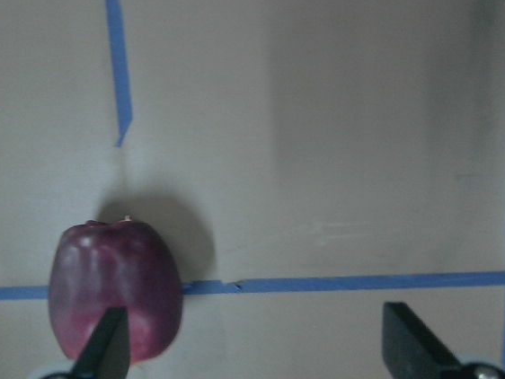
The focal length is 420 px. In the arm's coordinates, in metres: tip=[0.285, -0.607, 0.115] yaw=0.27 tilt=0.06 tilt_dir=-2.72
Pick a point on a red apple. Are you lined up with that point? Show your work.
Red apple: pixel (117, 264)
Where the gripper would land: (252, 233)
Error right in the image ≈ -0.076 m
Error up in the image ≈ -0.005 m
Image right, in the arm's axes = (cos(yaw), sin(yaw)) = (cos(0.27), sin(0.27)) = (0.964, 0.267)
Image up, in the arm's axes = (-sin(yaw), cos(yaw)) = (-0.267, 0.964)
Move = error right × image right + error up × image up = -0.076 × (0.964, 0.267) + (-0.005) × (-0.267, 0.964) = (-0.072, -0.025) m
New position = tip + move = (0.285, -0.607) + (-0.072, -0.025) = (0.213, -0.632) m
Distance to move = √((-0.072)² + (-0.025)²) = 0.076 m
Lined up (within 0.02 m)? 0.076 ≥ 0.02, so no
